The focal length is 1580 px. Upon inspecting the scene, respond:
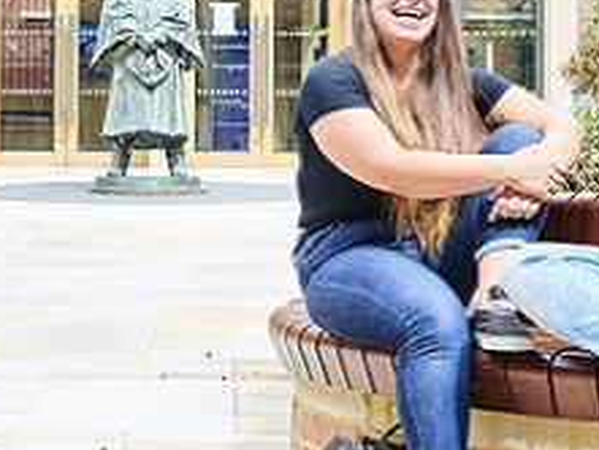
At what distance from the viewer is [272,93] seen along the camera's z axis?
90.3 ft

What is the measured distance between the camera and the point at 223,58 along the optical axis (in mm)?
27651

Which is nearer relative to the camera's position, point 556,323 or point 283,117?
point 556,323

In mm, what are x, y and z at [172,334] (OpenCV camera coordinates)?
(-659, 566, 8158)

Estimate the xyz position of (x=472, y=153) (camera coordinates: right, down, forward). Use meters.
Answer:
(0.43, -0.18, 3.97)

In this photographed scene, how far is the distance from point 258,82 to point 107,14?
33.8 feet

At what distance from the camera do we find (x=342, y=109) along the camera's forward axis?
3864mm

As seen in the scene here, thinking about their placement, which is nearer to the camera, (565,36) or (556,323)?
(556,323)

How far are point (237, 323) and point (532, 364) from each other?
16.6 feet

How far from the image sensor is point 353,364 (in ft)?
13.0

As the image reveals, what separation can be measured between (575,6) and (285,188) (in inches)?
361

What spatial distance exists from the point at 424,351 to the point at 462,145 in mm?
616

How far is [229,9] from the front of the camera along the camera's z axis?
90.9 feet

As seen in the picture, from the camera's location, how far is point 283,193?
19.6 m

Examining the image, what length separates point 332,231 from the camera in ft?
13.3

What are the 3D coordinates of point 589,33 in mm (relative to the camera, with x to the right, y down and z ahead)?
(1297, -859, 7183)

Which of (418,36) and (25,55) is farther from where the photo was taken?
(25,55)

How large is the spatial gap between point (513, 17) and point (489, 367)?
25.3 meters

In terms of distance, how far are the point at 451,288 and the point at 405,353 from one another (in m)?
0.34

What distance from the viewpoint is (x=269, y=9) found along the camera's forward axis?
2773 cm

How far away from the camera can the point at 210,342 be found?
7.91 m
